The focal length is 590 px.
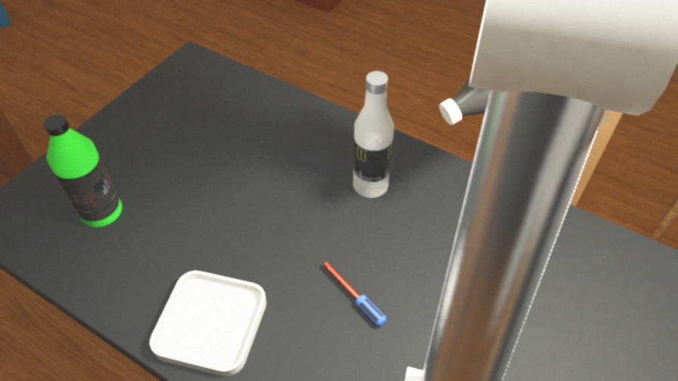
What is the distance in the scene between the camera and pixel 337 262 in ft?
2.965

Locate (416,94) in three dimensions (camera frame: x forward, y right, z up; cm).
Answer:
(243.4, 32.0, 39.5)

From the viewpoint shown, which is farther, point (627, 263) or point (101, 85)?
point (101, 85)

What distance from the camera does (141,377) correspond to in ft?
5.517

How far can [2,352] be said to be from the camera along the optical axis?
1730 mm

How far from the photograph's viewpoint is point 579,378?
2.586ft

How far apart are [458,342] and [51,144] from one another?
640 millimetres

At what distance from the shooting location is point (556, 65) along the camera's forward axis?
1.022 feet

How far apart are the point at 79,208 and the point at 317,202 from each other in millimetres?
372

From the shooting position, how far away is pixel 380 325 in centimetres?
82.7

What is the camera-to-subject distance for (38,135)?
7.517 feet

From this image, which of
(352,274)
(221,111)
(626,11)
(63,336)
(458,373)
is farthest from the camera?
(63,336)

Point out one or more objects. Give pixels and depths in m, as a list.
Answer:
- bottle (81, 173): 0.853 m
- screwdriver (360, 300): 0.843 m
- tray (209, 323): 0.837 m

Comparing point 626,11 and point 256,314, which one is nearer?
point 626,11

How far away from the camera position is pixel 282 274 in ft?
2.922

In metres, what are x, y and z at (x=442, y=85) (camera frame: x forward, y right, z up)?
(2.469, 0.432, 0.439)

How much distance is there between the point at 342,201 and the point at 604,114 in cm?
108.1

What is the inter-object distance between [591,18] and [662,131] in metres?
2.301
